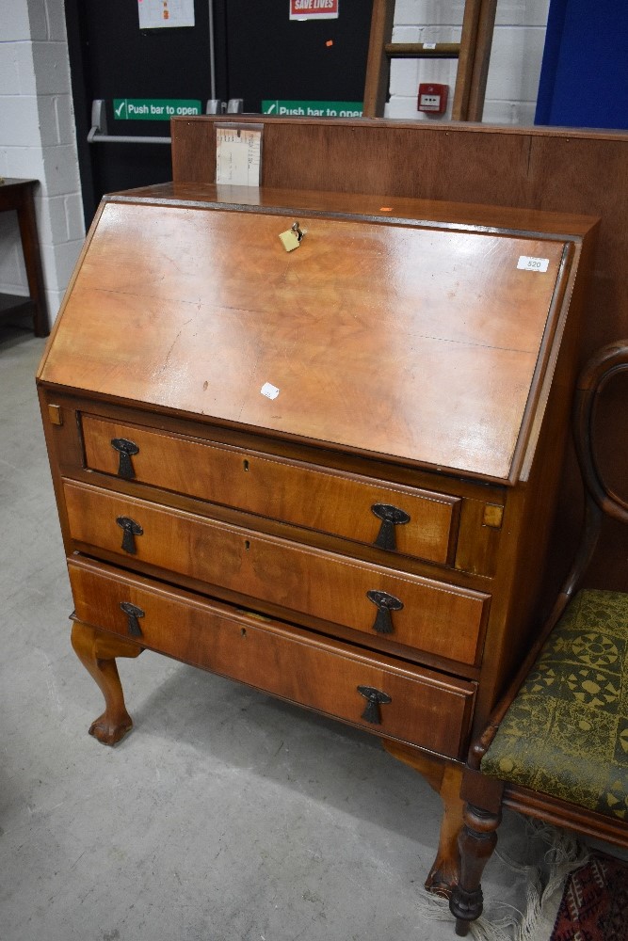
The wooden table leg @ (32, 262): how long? Around 0.59m.
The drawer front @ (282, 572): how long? Around 0.69m.
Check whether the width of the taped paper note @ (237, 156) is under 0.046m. No.
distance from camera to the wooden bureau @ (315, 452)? Around 1.71m.
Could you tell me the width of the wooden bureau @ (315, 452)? Around 0.83m.
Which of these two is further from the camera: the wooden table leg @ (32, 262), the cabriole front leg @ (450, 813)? The wooden table leg.
